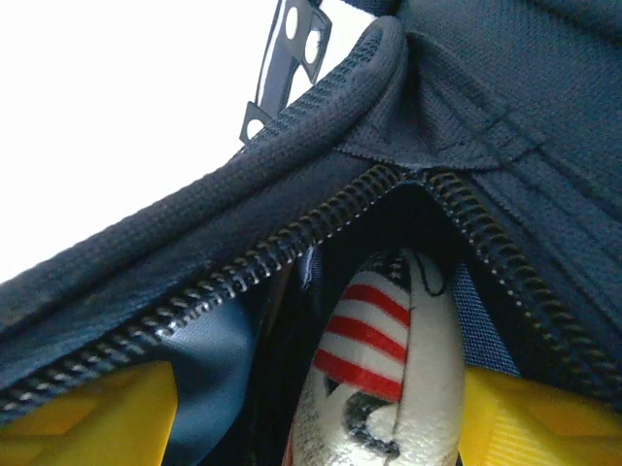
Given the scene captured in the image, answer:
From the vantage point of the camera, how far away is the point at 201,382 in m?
0.11

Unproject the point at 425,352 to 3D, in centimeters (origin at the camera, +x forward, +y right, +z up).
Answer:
(8.6, 2.6, -2.6)

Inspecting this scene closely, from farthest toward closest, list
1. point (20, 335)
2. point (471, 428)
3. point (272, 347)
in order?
point (272, 347)
point (471, 428)
point (20, 335)

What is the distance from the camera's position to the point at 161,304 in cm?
7.0

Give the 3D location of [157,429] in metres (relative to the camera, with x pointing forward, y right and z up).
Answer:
(0.085, -0.034, -0.043)

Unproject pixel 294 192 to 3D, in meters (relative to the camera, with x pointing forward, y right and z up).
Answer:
(0.081, -0.003, 0.009)

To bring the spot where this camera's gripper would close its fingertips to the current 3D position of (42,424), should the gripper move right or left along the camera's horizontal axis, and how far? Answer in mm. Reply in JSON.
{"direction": "left", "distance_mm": 49}

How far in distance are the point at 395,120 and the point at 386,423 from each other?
0.07 meters

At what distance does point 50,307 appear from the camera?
63 mm

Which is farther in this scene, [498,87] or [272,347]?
[272,347]

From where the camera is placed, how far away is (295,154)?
0.266ft

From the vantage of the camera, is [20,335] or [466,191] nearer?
[20,335]

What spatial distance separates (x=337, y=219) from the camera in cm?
7.9

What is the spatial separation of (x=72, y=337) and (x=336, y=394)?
0.181 feet

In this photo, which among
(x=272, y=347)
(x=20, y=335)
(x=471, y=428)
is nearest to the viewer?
(x=20, y=335)

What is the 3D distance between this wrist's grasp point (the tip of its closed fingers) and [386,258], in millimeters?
37

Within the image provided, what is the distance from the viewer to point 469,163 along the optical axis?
8.8 cm

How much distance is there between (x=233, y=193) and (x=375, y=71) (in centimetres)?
4.7

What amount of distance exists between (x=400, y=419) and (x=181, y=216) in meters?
0.06

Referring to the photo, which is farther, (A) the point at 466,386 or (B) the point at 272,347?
(B) the point at 272,347

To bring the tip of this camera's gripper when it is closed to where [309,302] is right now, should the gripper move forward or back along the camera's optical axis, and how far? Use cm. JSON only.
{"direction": "forward", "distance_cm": 3.0}

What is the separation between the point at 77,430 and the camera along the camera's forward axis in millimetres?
61

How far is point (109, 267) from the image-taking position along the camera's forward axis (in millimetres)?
67

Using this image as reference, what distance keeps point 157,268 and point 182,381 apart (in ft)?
0.15

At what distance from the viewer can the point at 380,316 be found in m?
0.09

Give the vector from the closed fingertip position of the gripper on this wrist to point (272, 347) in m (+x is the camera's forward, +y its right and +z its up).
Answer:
(0.030, -0.013, 0.000)

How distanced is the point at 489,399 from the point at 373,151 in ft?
0.19
